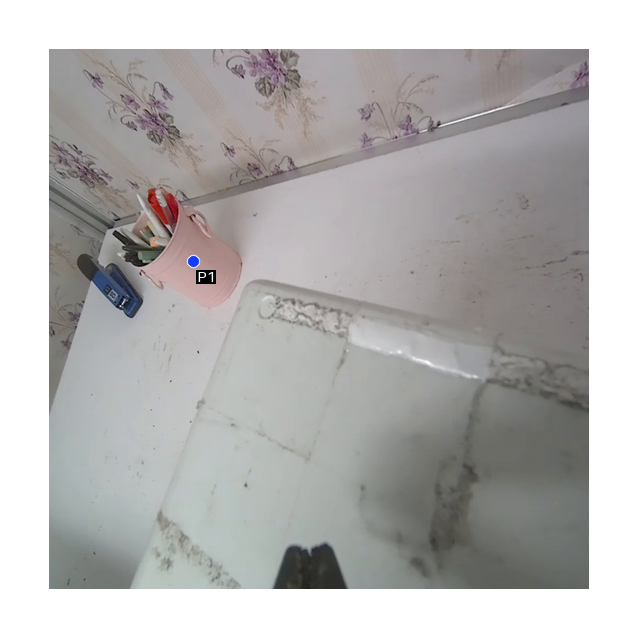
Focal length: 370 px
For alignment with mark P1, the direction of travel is left.
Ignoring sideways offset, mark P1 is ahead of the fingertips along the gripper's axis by 0.397m.
